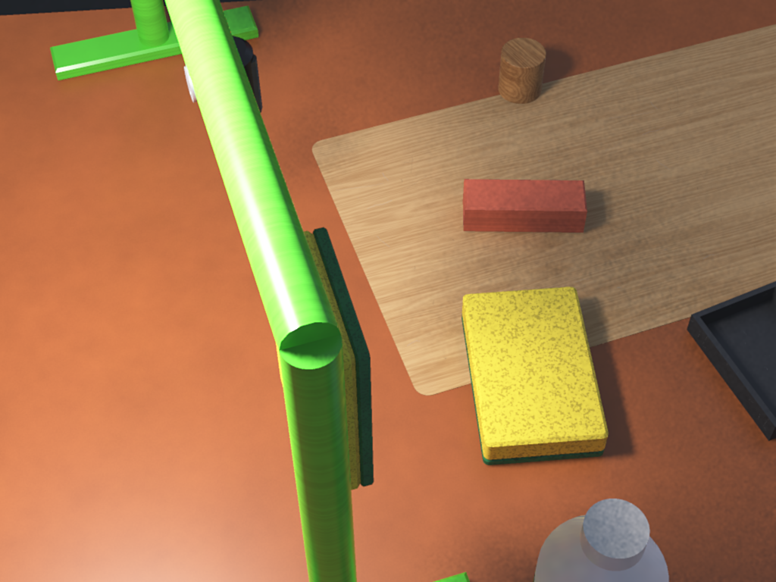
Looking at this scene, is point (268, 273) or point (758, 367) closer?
point (268, 273)

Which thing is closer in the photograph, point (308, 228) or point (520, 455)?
point (520, 455)

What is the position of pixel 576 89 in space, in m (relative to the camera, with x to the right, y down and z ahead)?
(0.145, -0.155, 0.965)

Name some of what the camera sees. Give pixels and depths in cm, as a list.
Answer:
- sponge [532,377]: 77.6 cm

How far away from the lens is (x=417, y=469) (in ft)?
2.51

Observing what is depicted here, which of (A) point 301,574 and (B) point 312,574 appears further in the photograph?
(A) point 301,574

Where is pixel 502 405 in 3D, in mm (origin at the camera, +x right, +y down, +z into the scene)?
(69, 69, 764)

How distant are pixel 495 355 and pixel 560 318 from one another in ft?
0.17

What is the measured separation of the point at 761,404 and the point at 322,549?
0.33 meters

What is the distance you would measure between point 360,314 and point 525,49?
25.1 centimetres

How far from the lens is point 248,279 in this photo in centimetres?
85.6

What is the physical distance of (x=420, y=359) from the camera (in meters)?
0.81

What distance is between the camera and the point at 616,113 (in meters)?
0.95

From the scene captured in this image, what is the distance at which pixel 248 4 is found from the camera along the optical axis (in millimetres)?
1029

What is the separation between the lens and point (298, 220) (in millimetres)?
495

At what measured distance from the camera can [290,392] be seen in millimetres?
478

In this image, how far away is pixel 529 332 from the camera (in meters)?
0.80

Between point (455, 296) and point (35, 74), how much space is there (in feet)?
1.27
